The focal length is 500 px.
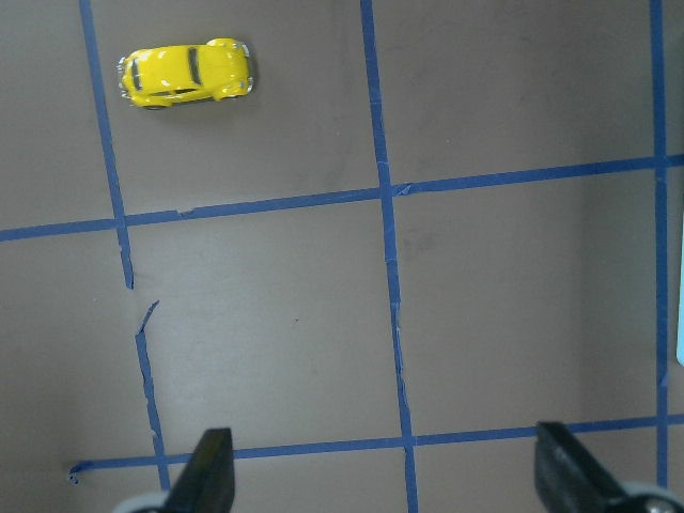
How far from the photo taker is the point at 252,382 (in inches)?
18.88

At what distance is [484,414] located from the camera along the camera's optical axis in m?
0.474

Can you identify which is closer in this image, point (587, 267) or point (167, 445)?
point (587, 267)

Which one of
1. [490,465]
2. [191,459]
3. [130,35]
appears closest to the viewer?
[191,459]

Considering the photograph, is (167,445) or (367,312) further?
(167,445)

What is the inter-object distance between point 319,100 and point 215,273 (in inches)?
7.19

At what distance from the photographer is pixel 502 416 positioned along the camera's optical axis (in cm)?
47.3

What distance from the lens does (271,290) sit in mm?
464

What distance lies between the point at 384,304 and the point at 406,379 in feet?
0.253

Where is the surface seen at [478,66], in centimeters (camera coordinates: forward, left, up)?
(42.3, -11.4, 16.2)

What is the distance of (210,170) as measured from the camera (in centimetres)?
44.9

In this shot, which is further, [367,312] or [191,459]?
[367,312]

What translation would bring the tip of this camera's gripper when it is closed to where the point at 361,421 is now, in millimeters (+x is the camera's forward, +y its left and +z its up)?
(321, -5, -102)

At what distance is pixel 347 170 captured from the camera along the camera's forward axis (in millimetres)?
443

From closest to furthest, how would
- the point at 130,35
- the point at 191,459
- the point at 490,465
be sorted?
the point at 191,459
the point at 130,35
the point at 490,465

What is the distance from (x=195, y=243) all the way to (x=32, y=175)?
0.530 feet

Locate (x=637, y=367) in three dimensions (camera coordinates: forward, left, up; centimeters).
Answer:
(45.9, -27.1, -10.2)

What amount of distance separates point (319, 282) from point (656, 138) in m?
0.320

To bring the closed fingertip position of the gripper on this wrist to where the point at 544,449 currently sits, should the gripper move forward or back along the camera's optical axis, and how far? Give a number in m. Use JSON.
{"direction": "back", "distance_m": 0.022}

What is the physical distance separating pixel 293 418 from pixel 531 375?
23.0 centimetres

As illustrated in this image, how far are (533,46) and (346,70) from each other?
0.159 meters

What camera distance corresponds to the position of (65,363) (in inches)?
19.11

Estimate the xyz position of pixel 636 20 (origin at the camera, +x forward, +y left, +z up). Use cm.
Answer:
(41.1, -24.3, 19.7)

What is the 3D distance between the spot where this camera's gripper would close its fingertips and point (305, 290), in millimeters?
307

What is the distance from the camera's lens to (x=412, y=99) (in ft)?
1.411

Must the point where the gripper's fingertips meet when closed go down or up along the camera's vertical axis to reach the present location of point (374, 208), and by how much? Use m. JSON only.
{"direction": "up", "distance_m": 0.101}

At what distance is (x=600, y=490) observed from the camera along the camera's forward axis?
0.359 ft
